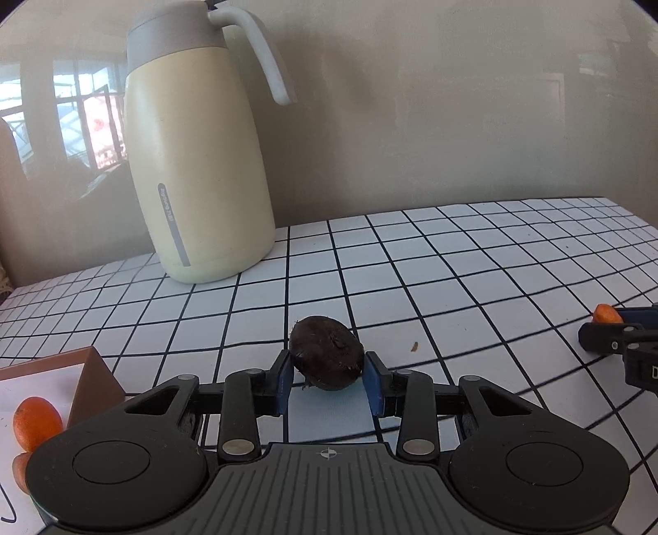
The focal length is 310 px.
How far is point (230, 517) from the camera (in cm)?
4.0
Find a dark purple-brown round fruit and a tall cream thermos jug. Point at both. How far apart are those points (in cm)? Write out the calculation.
Dark purple-brown round fruit: pixel (325, 352), depth ≈ 13.9 cm
Tall cream thermos jug: pixel (193, 149), depth ≈ 21.9 cm
Offset across the image ≈ 18.0 cm
Depth offset = 21.9 − 13.9 = 8.0 cm
Total distance = √(offset across the image² + depth offset²) = √(18.0² + 8.0²) = 19.7 cm
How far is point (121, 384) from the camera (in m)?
0.180
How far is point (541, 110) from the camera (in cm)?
33.4
